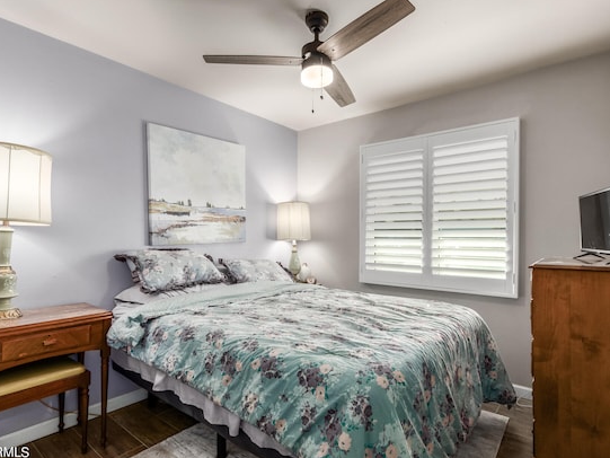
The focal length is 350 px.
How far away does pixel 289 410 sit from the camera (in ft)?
4.25

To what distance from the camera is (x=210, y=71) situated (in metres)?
2.85

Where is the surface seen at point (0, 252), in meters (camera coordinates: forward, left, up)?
(1.94, 1.67, -0.13)

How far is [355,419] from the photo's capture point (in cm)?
115

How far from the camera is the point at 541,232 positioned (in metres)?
2.71

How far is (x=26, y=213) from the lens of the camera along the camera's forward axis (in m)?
1.88

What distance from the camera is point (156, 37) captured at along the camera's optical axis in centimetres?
236

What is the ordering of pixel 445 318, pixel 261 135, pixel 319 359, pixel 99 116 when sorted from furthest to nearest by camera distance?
pixel 261 135 → pixel 99 116 → pixel 445 318 → pixel 319 359

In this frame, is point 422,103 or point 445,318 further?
point 422,103

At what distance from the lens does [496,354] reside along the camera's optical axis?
7.18ft

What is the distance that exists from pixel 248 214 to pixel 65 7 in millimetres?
2182

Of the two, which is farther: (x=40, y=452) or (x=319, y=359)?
(x=40, y=452)

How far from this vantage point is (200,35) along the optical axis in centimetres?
233

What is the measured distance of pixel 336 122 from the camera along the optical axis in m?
4.04

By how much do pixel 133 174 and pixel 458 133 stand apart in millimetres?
2792

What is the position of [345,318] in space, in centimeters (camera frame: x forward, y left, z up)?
(200, -24, -52)

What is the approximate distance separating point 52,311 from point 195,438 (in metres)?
1.17

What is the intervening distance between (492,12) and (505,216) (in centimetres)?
151

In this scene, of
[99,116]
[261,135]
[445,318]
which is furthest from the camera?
[261,135]

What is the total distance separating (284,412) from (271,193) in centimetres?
296

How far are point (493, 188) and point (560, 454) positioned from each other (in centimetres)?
195

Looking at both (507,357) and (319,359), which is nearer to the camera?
(319,359)

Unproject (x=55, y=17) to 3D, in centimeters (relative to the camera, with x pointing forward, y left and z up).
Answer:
(217, 153, 130)
